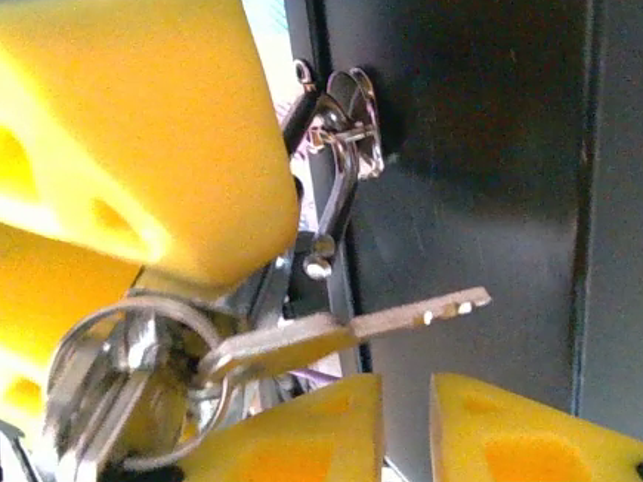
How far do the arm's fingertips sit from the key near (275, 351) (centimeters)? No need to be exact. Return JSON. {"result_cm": 3}
